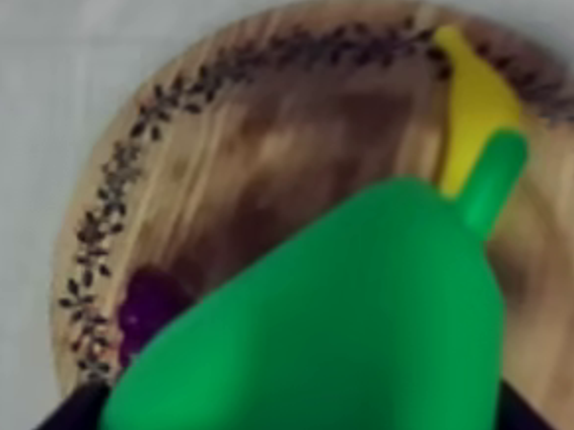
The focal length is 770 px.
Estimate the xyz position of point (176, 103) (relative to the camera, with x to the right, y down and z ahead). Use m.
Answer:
(-0.055, -0.055, 0.374)

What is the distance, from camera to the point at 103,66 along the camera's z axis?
1.297 feet

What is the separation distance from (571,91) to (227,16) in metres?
0.172

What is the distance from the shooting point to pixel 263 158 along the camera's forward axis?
0.371 metres

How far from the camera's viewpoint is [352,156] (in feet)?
1.190

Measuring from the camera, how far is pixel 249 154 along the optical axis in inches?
14.63

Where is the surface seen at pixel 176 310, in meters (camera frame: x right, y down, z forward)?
(-0.050, 0.043, 0.344)

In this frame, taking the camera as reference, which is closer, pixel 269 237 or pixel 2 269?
pixel 269 237

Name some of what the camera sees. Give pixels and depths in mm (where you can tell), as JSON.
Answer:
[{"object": "round wooden board", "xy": [225, 119], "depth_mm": 371}, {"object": "green pear", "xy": [306, 387]}]

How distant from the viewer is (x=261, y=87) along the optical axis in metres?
0.367

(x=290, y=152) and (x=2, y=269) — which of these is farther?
(x=2, y=269)

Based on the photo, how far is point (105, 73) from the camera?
0.395m

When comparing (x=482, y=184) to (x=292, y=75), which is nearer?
(x=482, y=184)

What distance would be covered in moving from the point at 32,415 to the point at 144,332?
0.116m

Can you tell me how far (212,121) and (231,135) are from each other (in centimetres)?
1.2

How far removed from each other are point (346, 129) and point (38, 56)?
0.584ft

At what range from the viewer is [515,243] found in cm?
34.4

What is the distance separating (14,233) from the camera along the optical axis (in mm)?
407
